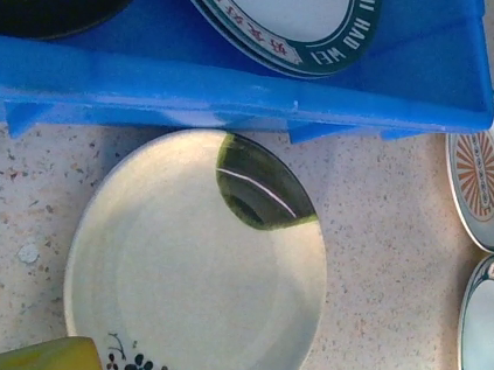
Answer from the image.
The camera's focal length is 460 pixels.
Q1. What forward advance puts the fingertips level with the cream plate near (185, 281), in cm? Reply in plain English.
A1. Counting only the direction the gripper points, the cream plate is ahead of the jaw tips by 11.9 centimetres.

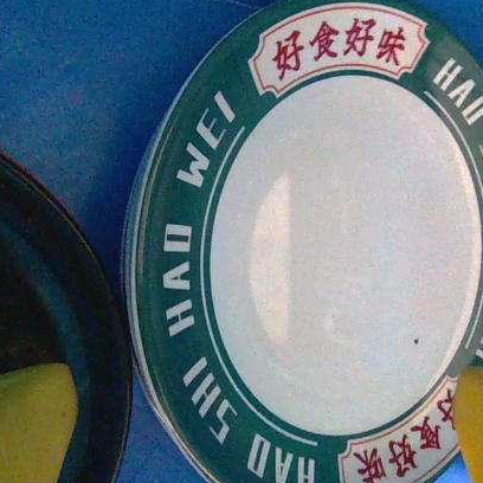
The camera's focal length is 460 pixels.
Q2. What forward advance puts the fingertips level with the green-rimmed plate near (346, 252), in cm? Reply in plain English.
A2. Counting only the direction the gripper points, the green-rimmed plate near (346, 252) is ahead of the jaw tips by 9.1 centimetres.

